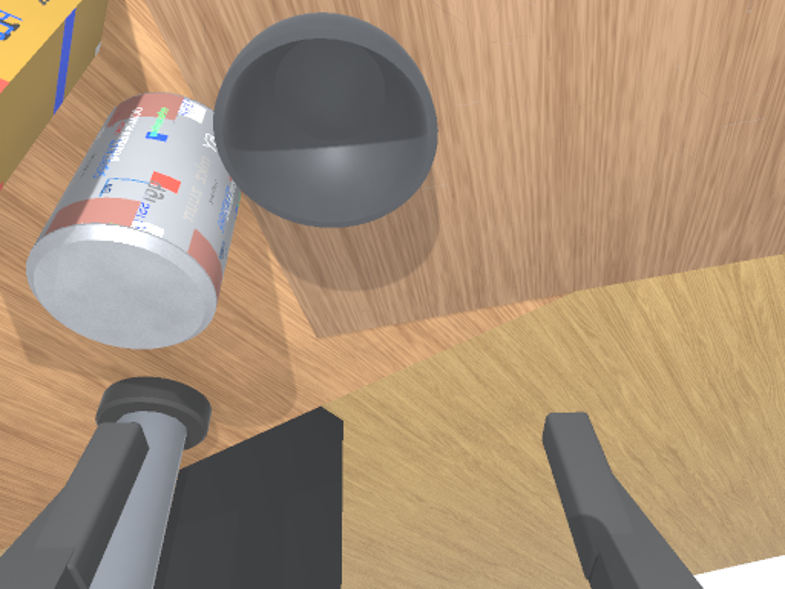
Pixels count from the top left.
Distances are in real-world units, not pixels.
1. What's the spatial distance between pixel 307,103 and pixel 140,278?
Approximately 12.3cm.
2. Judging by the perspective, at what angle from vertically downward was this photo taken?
Approximately 47 deg.
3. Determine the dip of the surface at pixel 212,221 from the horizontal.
Approximately 90 deg.
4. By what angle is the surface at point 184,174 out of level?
Approximately 90 deg.
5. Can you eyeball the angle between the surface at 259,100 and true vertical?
Approximately 38 deg.
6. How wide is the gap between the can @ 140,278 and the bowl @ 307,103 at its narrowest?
Approximately 0.7cm.
